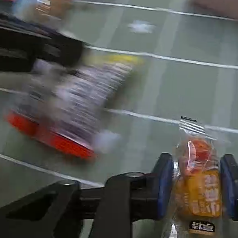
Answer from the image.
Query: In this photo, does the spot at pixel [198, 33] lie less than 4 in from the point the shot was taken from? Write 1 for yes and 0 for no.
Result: 0
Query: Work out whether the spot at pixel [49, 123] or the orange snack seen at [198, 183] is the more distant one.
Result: The spot at pixel [49, 123] is deeper.
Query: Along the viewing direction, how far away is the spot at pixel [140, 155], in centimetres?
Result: That's 18.0 cm.
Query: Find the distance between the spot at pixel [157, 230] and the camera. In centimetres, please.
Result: It's 14.7 cm away.
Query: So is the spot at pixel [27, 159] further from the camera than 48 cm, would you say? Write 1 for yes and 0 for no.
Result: 0
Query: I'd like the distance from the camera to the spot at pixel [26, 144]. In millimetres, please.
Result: 197 mm, roughly.
